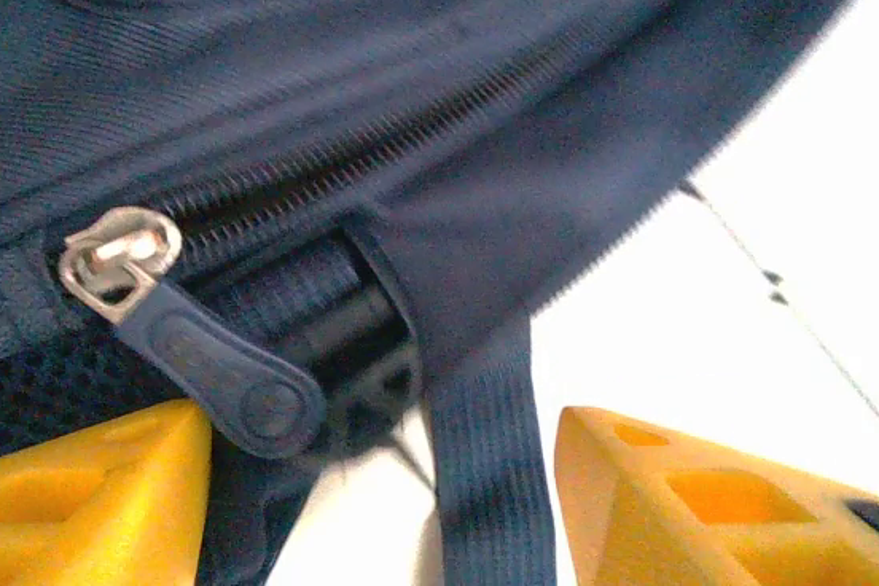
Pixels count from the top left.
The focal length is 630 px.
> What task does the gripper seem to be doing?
It seems to be reaching for a dark bag, perhaps to work its zipper or grab its strap.
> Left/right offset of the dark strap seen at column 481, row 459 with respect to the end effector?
right: 2.0 cm
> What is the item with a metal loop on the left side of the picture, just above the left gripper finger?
A zipper pull
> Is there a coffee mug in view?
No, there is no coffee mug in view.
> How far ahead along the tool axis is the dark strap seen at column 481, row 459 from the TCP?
roughly 2.4 cm
